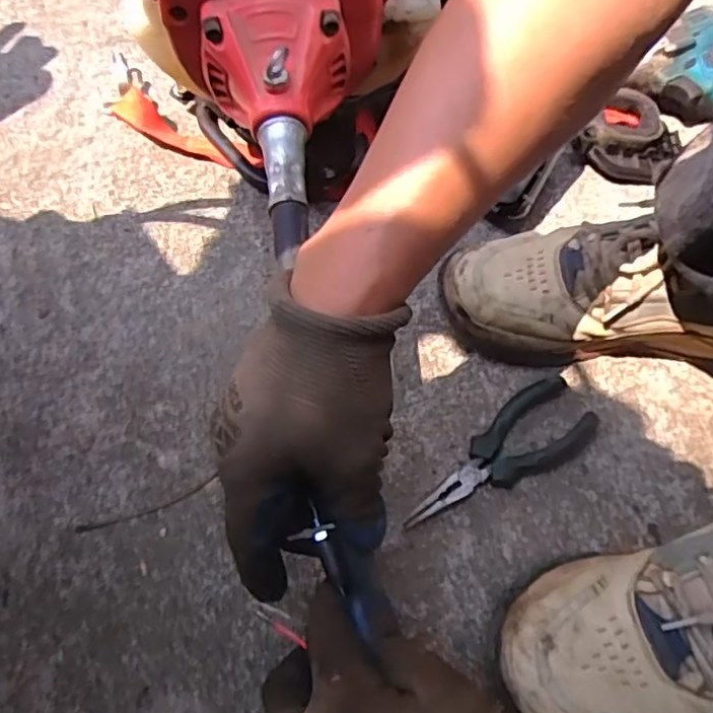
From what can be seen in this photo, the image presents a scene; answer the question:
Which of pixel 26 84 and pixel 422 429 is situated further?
pixel 26 84

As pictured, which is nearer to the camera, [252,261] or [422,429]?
[422,429]

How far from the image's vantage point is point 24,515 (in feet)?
1.42

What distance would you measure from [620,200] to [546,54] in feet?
1.19

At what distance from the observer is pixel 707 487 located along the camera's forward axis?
0.46m

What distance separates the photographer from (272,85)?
1.220ft

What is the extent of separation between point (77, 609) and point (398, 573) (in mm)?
213

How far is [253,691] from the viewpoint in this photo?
0.40 meters

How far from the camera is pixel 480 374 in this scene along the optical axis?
19.33 inches

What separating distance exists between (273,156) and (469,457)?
0.25m

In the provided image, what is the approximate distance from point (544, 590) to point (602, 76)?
0.29 metres

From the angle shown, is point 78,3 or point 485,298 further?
point 78,3

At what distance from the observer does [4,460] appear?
0.45m

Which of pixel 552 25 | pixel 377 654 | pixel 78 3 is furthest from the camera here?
pixel 78 3

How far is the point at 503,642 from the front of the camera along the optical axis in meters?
0.37

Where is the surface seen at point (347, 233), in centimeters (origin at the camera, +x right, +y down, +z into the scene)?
(-0.4, -5.2, 26.5)

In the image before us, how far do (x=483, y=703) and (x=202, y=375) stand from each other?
31.9cm

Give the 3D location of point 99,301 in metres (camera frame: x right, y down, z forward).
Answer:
(-0.209, -0.045, 0.510)

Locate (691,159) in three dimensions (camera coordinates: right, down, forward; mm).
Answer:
(186, -109, 349)

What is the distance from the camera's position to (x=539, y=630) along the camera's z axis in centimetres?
36.3

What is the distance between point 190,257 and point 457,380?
246 mm

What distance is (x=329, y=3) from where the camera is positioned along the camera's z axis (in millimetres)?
377

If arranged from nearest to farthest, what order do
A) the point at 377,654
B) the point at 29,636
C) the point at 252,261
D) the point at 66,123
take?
the point at 377,654 → the point at 29,636 → the point at 252,261 → the point at 66,123
